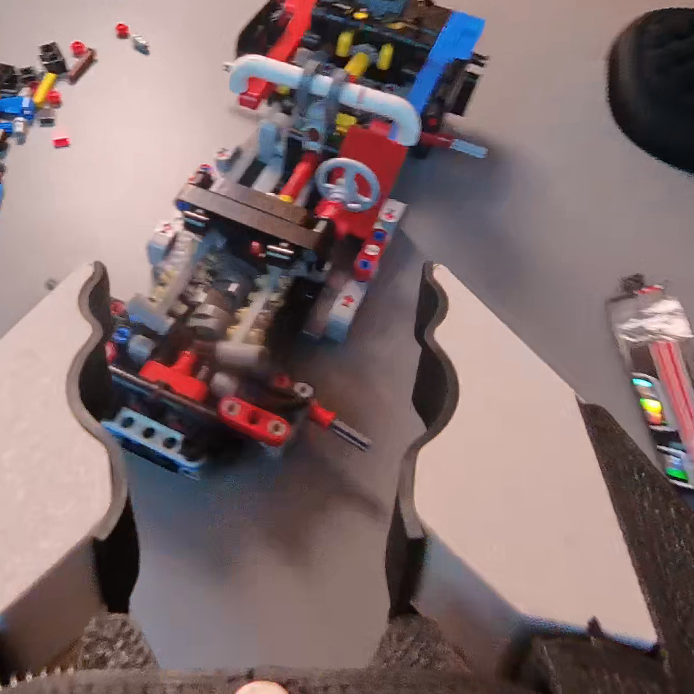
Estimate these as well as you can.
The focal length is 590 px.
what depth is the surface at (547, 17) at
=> ~14.7 inches
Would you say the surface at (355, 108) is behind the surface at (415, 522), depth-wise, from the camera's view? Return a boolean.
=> True
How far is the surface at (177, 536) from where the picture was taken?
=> ~7.5 inches
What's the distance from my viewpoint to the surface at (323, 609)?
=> ~7.4 inches
